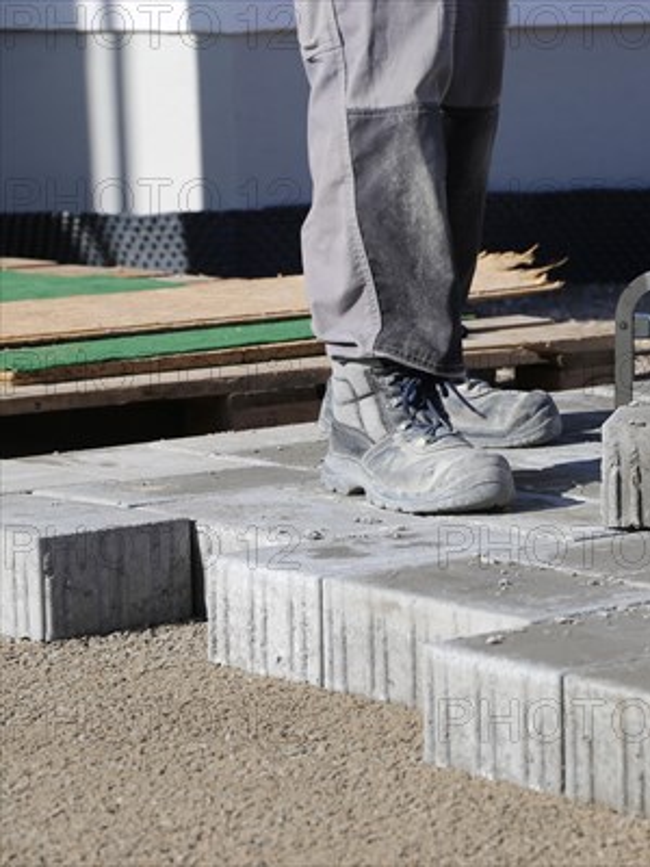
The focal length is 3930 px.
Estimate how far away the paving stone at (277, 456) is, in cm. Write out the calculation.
Opposite edges: (239, 455), (326, 445)
Physical span ~ 18.2 cm
Apparent span = sqrt((326 - 239)**2 + (455 - 445)**2) = 88 px
Distance from the camera = focal length * physical span / apparent span = 3930 * 18.2 / 88 = 812.8 cm
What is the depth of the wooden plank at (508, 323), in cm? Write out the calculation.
Opposite edges: (463, 326), (549, 318)
Physical span ~ 23.3 cm
Apparent span = sqrt((549 - 463)**2 + (326 - 318)**2) = 86 px
Distance from the camera = focal length * physical span / apparent span = 3930 * 23.3 / 86 = 1064.8 cm
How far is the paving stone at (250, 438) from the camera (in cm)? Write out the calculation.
Opposite edges: (162, 448), (319, 431)
Physical span ~ 34.1 cm
Apparent span = sqrt((319 - 162)**2 + (448 - 431)**2) = 158 px
Distance from the camera = focal length * physical span / apparent span = 3930 * 34.1 / 158 = 848.2 cm
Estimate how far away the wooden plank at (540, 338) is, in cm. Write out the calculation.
Opposite edges: (468, 338), (614, 333)
Physical span ~ 37.2 cm
Apparent span = sqrt((614 - 468)**2 + (338 - 333)**2) = 146 px
Distance from the camera = focal length * physical span / apparent span = 3930 * 37.2 / 146 = 1001.3 cm
